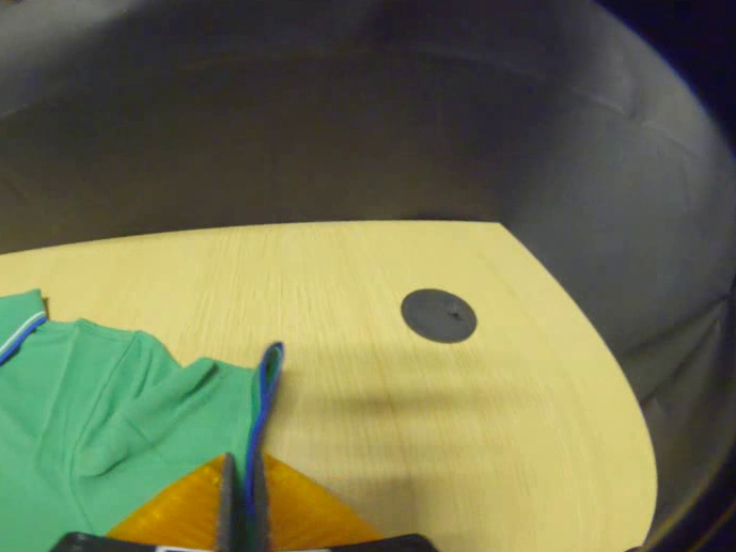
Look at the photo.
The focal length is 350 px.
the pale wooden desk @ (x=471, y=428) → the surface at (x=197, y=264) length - 0.25 meters.
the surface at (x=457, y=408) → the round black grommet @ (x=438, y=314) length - 0.08 meters.
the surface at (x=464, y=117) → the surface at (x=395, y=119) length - 0.06 meters.
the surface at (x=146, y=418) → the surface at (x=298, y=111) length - 0.26 meters.
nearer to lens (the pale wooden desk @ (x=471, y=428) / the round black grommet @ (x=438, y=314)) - The pale wooden desk.
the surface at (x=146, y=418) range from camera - 0.14 meters.
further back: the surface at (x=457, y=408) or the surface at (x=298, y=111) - The surface at (x=298, y=111).
